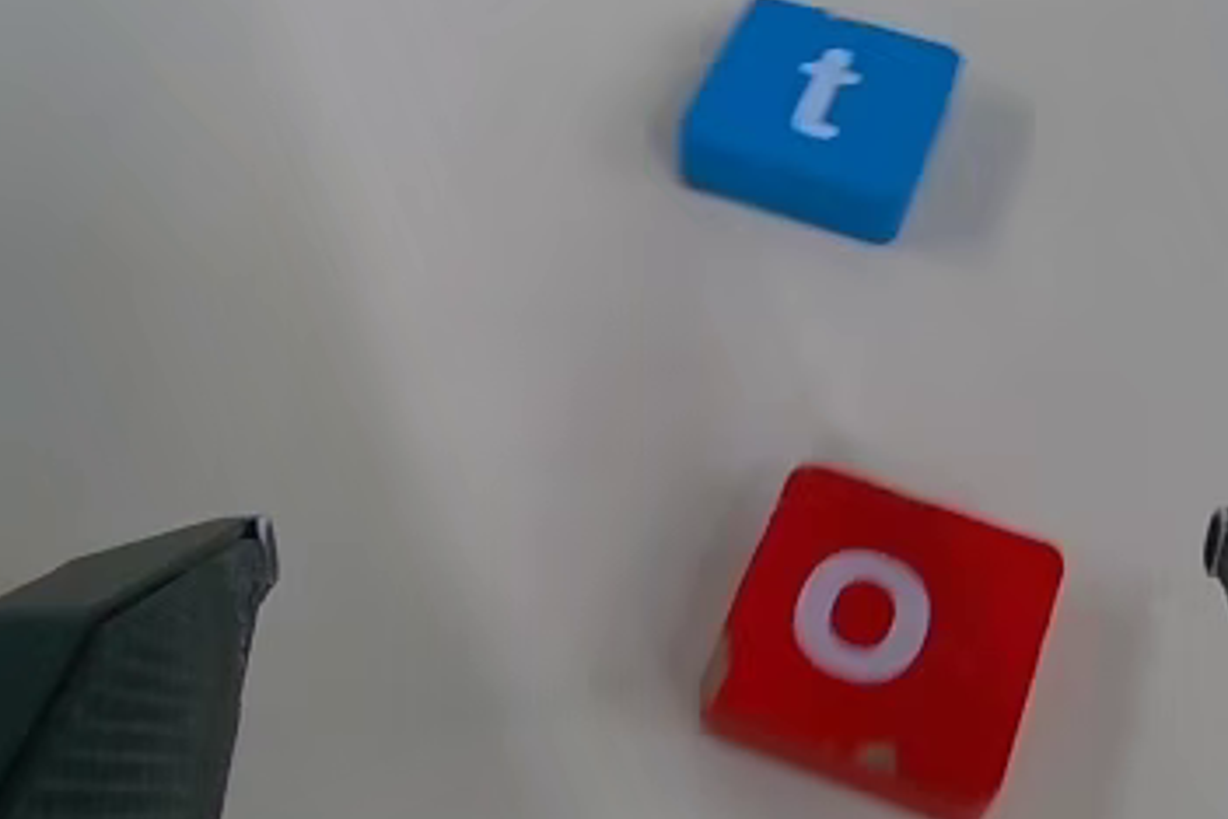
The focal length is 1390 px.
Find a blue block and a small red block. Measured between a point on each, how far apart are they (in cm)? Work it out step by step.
Blue block: pixel (813, 124), depth ≈ 17.7 cm
Small red block: pixel (890, 614), depth ≈ 14.2 cm
Gap in the image plane ≈ 5.9 cm
Depth gap = 17.7 − 14.2 = 3.5 cm
Distance = √(gap in the image plane² + depth gap²) = √(5.9² + 3.5²) = 6.9 cm
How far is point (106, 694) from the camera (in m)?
0.074
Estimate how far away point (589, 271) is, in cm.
17.7
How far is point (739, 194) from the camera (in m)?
0.180
